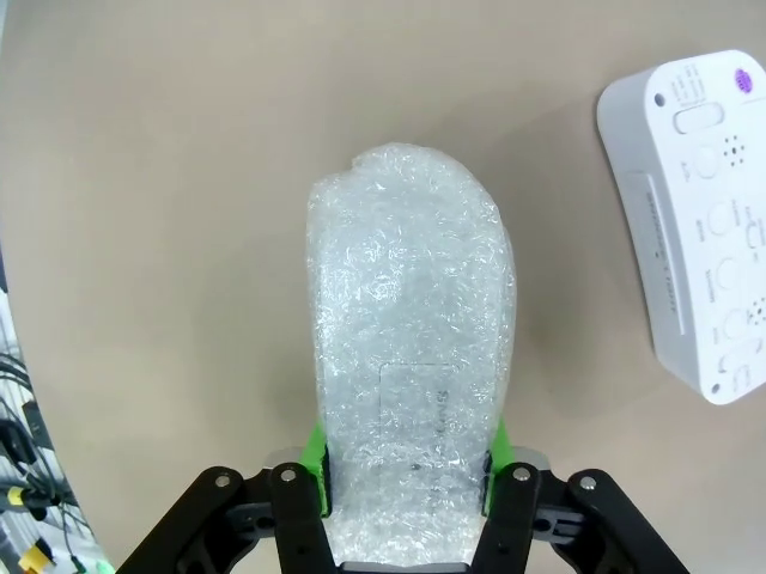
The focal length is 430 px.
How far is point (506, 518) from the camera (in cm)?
8.2
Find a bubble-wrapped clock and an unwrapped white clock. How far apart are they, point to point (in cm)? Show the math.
Bubble-wrapped clock: at (413, 311), depth: about 10.4 cm
Unwrapped white clock: at (700, 215), depth: about 11.8 cm
Difference in the image plane: about 10.6 cm
Depth difference = 11.8 - 10.4 = 1.4 cm
Straight-line distance = sqrt(difference in the image plane^2 + depth difference^2) = sqrt(10.6^2 + 1.4^2) = 10.7 cm
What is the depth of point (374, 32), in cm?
15.6
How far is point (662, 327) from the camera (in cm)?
15.8
